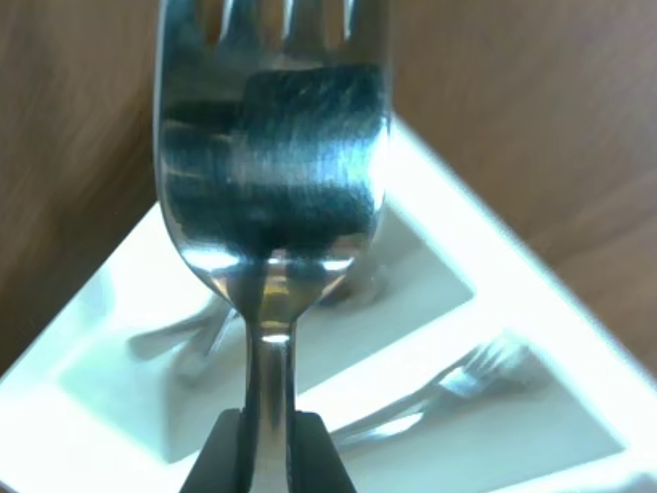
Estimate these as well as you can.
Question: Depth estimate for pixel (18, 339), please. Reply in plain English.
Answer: Looking through the camera, pixel (18, 339) is about 0.370 m away.

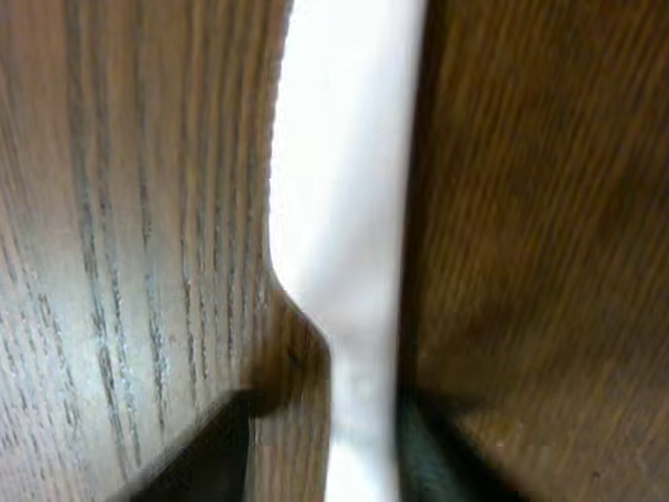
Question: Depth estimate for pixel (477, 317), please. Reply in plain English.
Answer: Looking through the camera, pixel (477, 317) is about 0.086 m away.

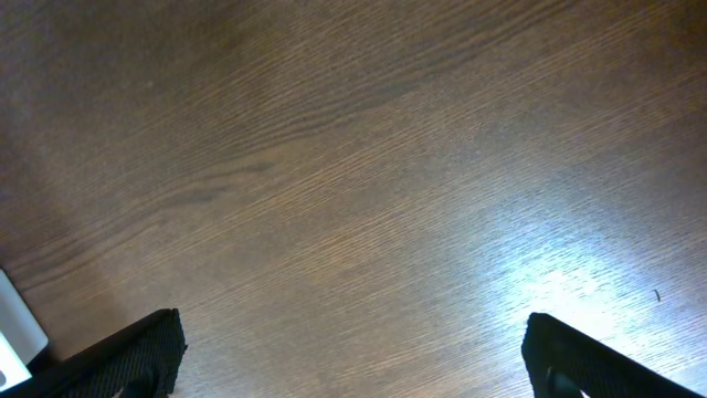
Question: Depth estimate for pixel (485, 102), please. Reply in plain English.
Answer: Looking through the camera, pixel (485, 102) is about 0.256 m away.

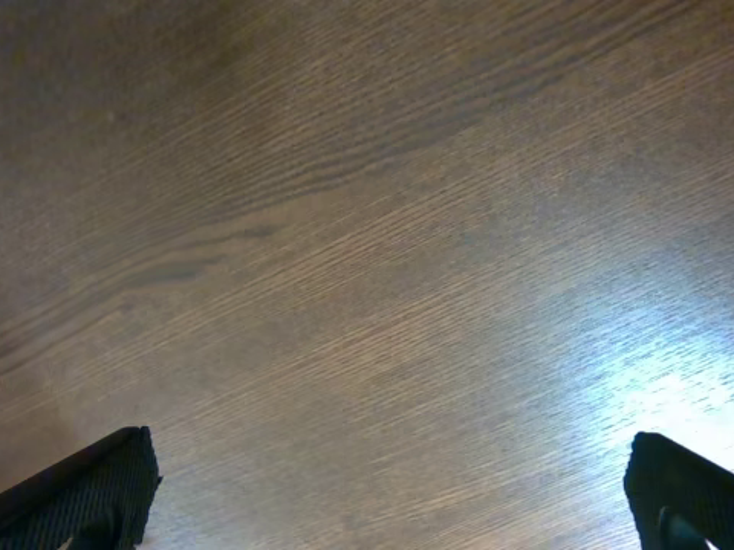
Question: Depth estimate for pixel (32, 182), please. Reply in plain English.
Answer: Looking through the camera, pixel (32, 182) is about 0.287 m away.

